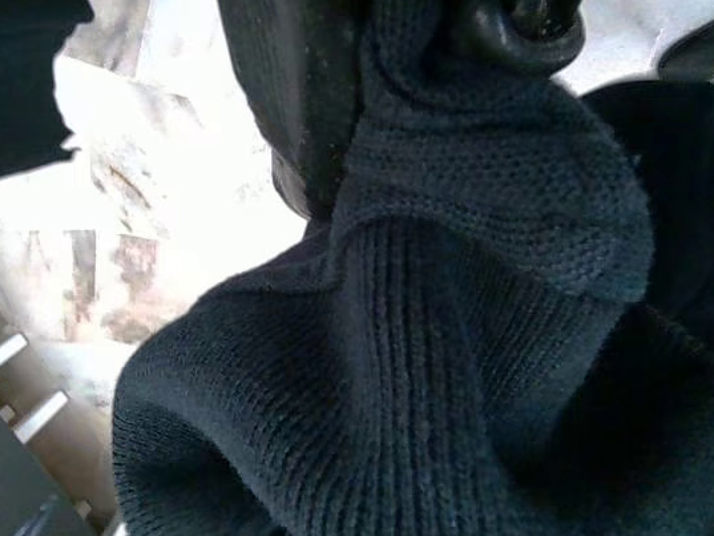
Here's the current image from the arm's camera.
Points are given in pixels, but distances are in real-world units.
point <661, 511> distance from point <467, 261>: 4.0 cm
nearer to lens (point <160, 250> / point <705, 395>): point <705, 395>
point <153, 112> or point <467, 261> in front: point <467, 261>
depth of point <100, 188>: 102.2 cm
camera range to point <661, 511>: 6.5 cm
